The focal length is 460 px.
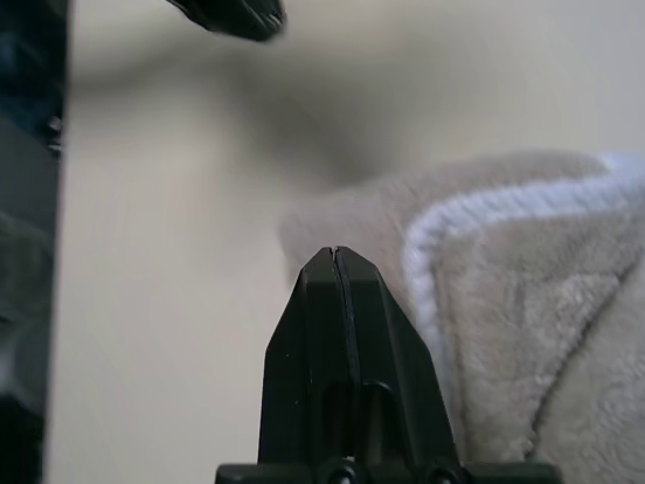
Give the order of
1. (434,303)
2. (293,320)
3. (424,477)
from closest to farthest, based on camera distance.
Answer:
(424,477) < (293,320) < (434,303)

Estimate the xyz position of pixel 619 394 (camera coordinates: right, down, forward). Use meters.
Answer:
(0.076, 0.039, 0.121)

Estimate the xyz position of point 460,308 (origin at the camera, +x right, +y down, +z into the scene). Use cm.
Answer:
(3.8, 1.8, 12.9)

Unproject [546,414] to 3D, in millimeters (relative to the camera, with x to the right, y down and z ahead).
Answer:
(59, 45, 124)

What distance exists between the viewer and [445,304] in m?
0.131

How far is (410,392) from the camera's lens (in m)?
0.078

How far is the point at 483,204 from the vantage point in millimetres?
143

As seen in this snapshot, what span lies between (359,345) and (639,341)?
8.8cm

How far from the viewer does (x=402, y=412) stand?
0.074 metres

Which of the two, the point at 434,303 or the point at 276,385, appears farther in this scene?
the point at 434,303

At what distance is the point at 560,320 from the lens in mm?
128

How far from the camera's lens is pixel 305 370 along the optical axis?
0.267 feet

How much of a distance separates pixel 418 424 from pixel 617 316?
0.290 feet

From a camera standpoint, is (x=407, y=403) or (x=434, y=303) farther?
(x=434, y=303)

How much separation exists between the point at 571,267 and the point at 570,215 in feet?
0.052

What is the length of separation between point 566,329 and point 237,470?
101mm

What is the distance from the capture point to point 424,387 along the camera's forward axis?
3.12 inches

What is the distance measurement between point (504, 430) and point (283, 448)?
0.074 meters

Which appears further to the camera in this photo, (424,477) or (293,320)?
(293,320)

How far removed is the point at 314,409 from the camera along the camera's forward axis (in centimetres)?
7.4

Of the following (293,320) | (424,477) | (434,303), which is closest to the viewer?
(424,477)

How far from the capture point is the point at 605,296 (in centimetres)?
13.4
